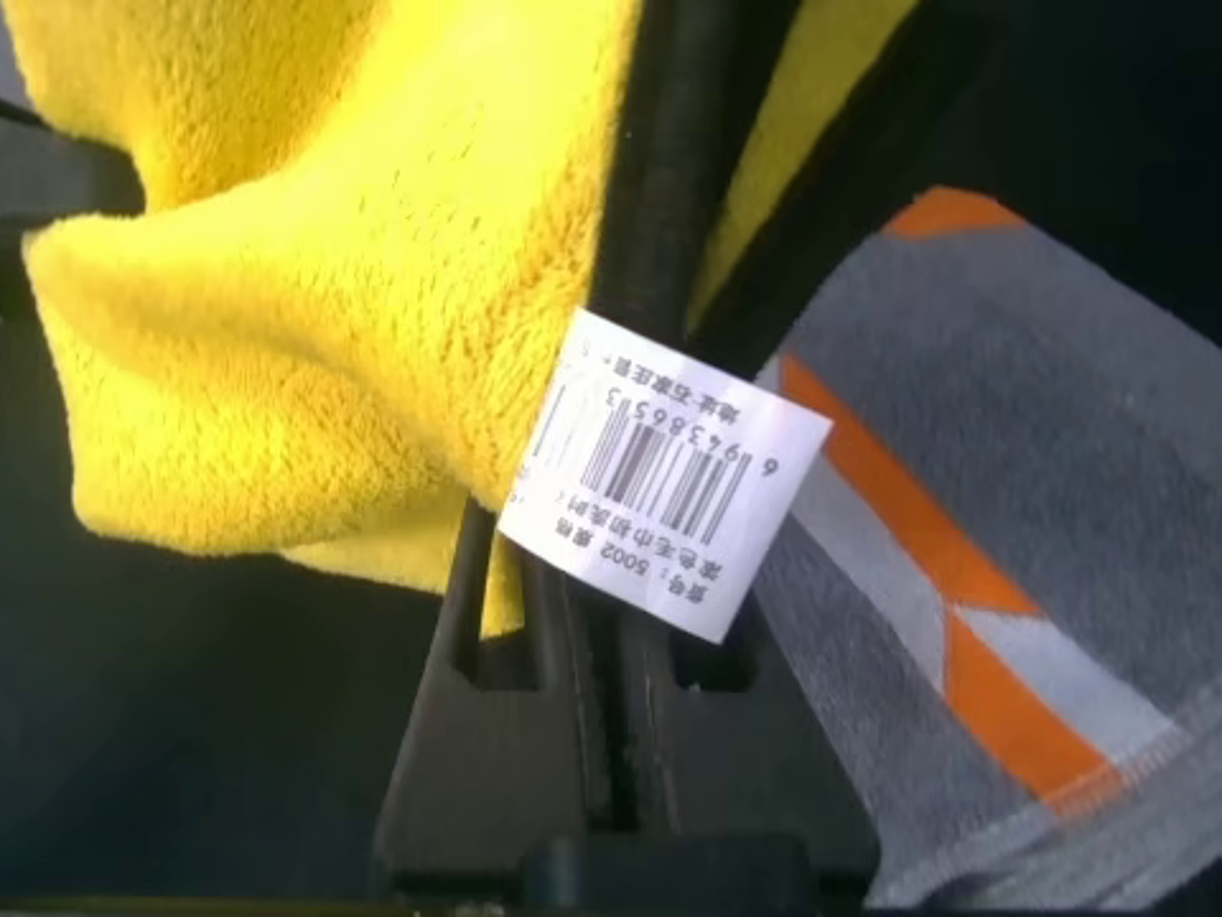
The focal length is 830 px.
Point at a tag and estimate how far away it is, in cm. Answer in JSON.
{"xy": [675, 472], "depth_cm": 7.7}
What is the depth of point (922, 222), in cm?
24.1
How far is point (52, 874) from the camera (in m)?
0.372
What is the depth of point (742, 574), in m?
0.074
